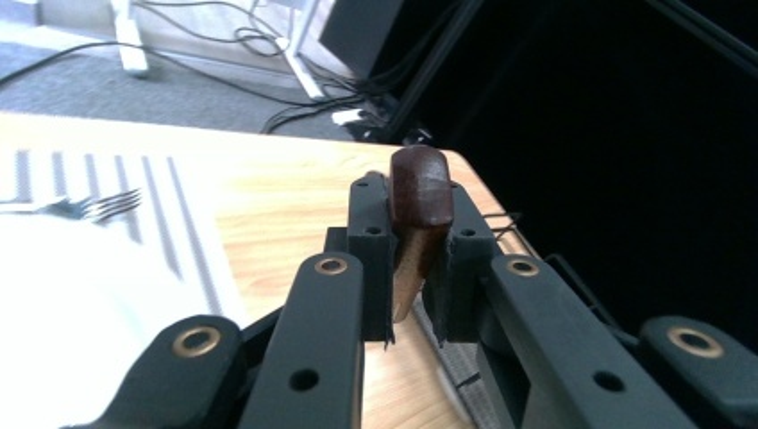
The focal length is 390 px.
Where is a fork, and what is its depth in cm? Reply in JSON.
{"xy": [93, 210], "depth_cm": 31.7}
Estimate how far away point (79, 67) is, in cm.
128.7
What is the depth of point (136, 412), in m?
0.047
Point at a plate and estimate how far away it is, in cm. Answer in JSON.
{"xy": [93, 294], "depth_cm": 26.5}
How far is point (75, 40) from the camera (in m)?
1.341
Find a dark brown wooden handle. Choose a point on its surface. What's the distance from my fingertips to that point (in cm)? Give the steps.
Where the fingertips would meet: at (396, 197), depth ≈ 10.8 cm
Dark brown wooden handle: at (419, 174), depth ≈ 8.9 cm
Forward = object depth − fingertip depth = 8.9 − 10.8 = -1.9 cm
Right of the fingertips ≈ 0.4 cm
Down from the fingertips ≈ -0.5 cm
Straight-line distance = √(forward² + right² + down²) = √((-1.9)² + 0.4² + (-0.5)²) = 2.0 cm
